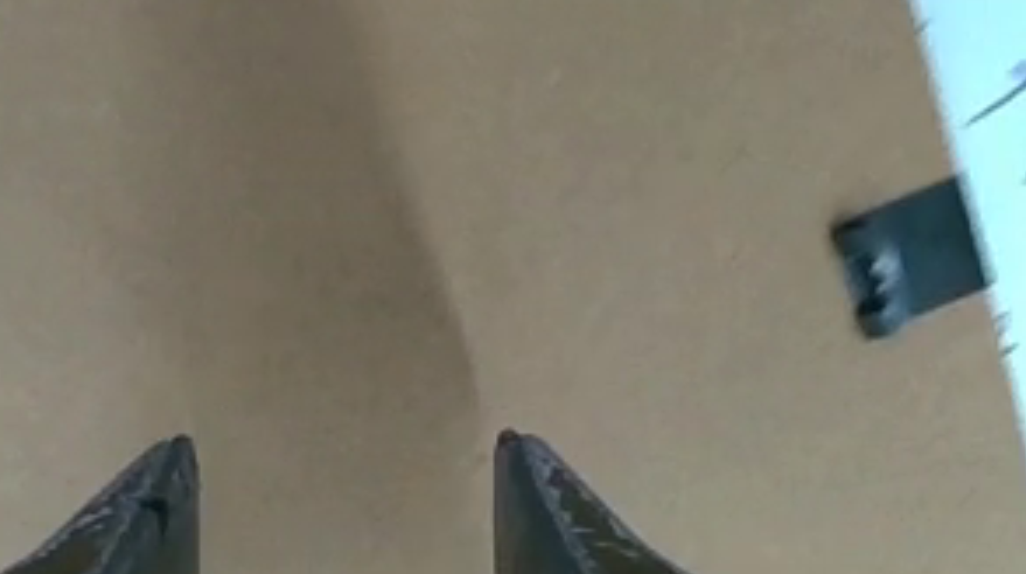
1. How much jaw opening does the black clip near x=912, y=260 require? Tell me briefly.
Something like 16mm.
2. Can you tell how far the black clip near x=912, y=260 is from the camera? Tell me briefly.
I'd say 167mm.
